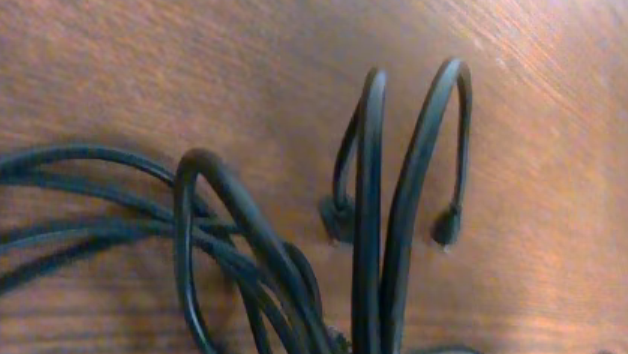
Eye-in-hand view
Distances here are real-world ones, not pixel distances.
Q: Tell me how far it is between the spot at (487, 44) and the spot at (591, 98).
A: I get 16.7 centimetres.
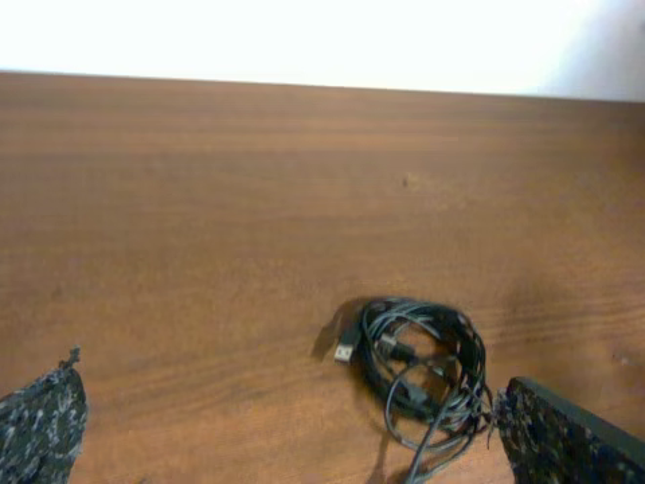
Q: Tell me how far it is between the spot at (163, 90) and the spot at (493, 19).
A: I get 46.6 centimetres.
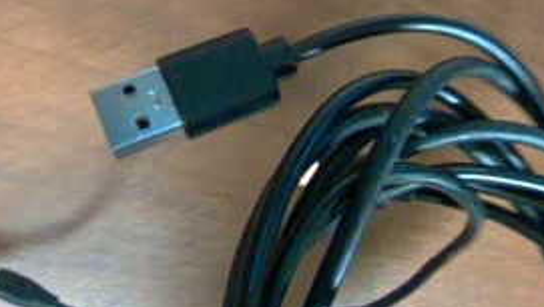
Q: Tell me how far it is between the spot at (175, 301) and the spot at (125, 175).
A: I get 5.7 centimetres.
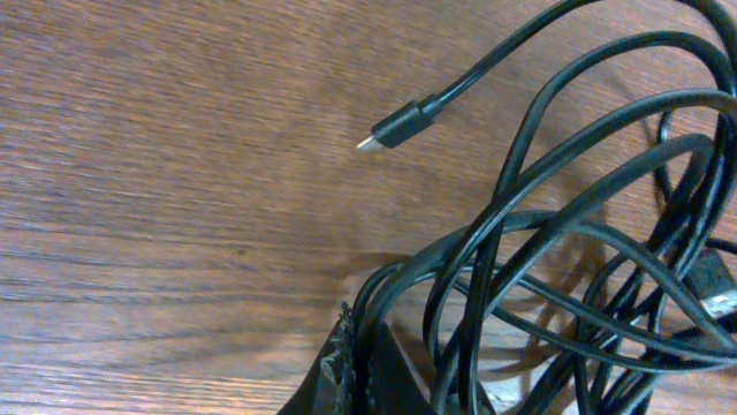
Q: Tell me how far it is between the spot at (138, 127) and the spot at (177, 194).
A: I get 2.1 centimetres.
